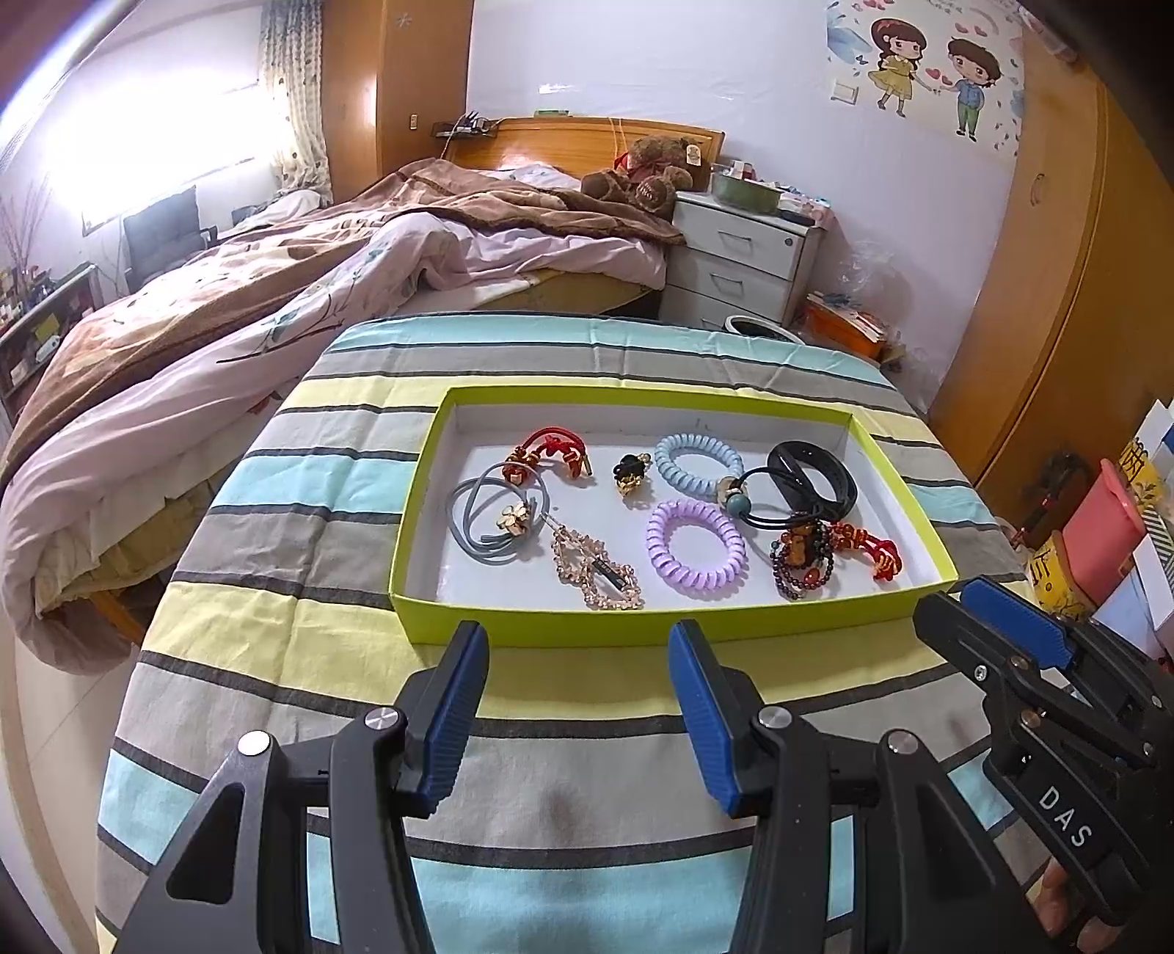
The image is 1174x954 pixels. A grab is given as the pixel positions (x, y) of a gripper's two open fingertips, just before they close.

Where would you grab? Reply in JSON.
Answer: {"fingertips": [[540, 480], [573, 427]]}

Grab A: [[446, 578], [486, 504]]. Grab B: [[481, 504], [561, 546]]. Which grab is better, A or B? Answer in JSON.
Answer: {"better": "B", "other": "misses"}

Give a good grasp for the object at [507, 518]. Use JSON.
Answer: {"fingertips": [[500, 509], [528, 552]]}

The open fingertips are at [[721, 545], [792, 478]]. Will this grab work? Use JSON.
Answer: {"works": false, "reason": "blocked"}

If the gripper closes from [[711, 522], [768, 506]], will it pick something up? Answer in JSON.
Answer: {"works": true}

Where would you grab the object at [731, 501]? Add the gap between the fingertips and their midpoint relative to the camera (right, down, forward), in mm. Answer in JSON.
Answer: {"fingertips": [[725, 540], [773, 506]], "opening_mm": 44, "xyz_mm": [88, 4, 223]}

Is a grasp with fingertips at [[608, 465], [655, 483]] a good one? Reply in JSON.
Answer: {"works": true}

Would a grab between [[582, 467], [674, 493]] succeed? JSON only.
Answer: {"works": false, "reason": "blocked"}

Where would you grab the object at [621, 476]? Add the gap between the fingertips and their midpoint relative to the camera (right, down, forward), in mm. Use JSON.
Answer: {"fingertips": [[601, 459], [664, 493]], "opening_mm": 42, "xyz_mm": [28, -21, 249]}

